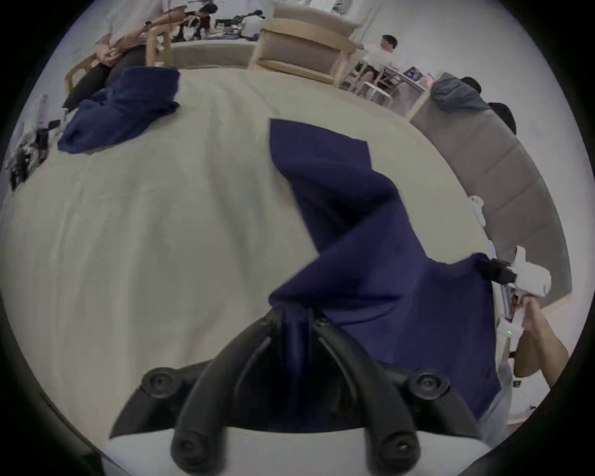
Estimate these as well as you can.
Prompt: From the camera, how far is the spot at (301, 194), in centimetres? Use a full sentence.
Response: The spot at (301, 194) lies at roughly 18.5 cm from the camera.

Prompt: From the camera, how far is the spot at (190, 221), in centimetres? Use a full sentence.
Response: The spot at (190, 221) lies at roughly 13.4 cm from the camera.

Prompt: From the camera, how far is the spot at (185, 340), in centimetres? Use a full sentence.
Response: The spot at (185, 340) lies at roughly 9.5 cm from the camera.

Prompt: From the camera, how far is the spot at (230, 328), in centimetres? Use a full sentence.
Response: The spot at (230, 328) lies at roughly 11.1 cm from the camera.

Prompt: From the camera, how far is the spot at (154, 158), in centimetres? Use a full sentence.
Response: The spot at (154, 158) lies at roughly 14.7 cm from the camera.

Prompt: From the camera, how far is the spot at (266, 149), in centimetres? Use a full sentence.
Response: The spot at (266, 149) lies at roughly 20.1 cm from the camera.

